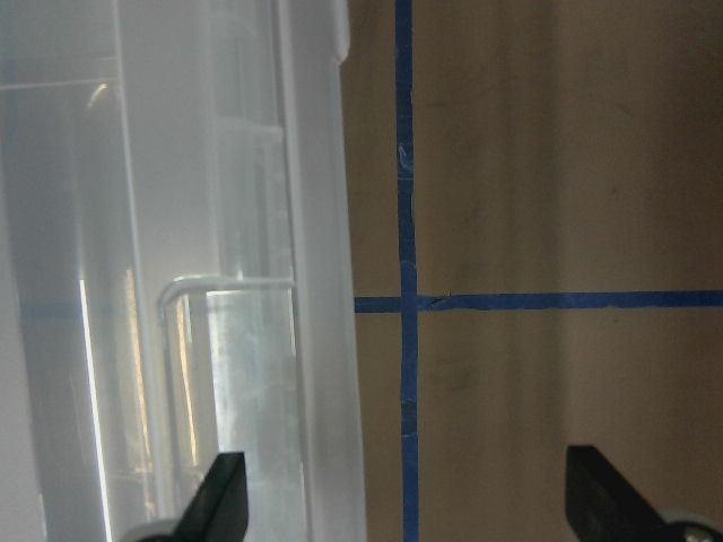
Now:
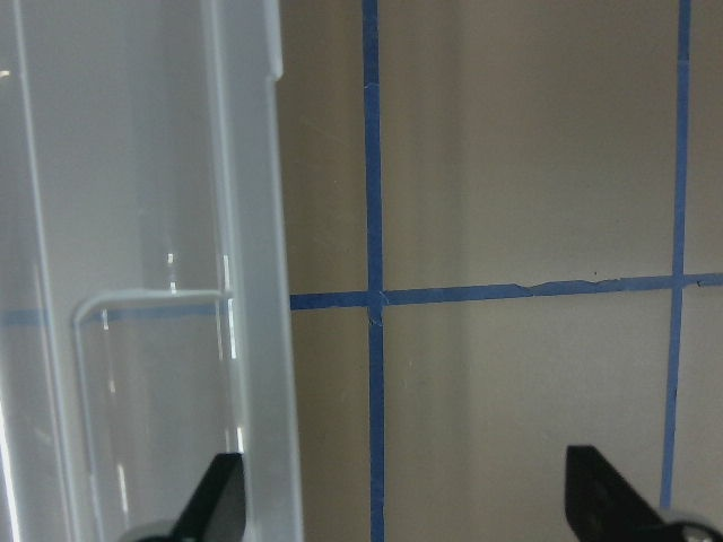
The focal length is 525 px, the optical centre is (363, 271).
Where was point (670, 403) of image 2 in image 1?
out of view
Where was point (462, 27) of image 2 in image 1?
out of view
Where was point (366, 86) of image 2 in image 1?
out of view
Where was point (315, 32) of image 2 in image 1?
out of view
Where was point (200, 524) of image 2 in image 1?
on the gripper
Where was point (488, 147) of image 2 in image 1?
out of view
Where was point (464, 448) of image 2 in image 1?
out of view
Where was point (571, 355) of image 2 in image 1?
out of view
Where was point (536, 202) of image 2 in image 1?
out of view
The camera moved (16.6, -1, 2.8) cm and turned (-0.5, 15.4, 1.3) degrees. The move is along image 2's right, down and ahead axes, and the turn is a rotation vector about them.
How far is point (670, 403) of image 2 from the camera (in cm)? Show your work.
Same point in image 1: out of view, so can't triangulate
Depth by eye ≈ 41.4 cm
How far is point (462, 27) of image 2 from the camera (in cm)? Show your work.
Same point in image 1: out of view, so can't triangulate
Depth by eye ≈ 34.2 cm
